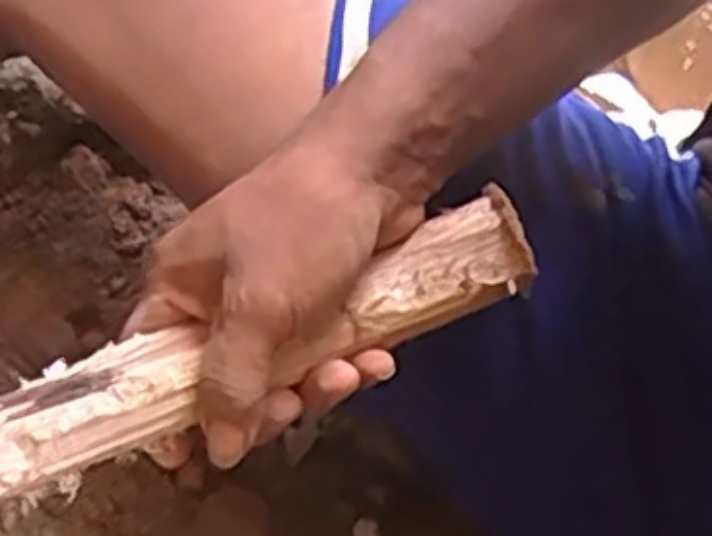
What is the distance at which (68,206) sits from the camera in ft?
2.095

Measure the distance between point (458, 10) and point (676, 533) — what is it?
0.211 meters

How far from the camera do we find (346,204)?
0.378 m

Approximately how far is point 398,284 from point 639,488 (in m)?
0.125

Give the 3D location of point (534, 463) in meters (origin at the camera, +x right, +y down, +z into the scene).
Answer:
(0.076, 0.083, 0.481)

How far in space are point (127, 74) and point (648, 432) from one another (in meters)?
0.261

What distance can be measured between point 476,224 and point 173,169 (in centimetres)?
14.5

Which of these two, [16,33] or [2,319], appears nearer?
[16,33]

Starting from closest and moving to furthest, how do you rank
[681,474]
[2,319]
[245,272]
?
[245,272], [681,474], [2,319]

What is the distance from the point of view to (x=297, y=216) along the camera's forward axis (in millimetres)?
376

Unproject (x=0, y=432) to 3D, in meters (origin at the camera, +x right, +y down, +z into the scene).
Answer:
(-0.129, 0.060, 0.391)

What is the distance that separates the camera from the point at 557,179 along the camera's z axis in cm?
47.0

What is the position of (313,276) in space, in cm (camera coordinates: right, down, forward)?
(-1.5, 0.3, 37.5)

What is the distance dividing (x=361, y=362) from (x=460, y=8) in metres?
0.135

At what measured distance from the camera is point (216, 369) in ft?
1.240

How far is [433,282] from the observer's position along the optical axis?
16.09 inches

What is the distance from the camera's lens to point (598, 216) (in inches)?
18.48

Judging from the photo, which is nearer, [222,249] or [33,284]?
[222,249]

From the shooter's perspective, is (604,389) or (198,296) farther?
(604,389)

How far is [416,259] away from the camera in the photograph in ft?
1.343

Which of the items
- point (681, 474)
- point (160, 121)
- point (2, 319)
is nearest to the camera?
point (681, 474)

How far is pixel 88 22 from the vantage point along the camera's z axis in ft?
1.545

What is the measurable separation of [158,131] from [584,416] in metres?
0.215
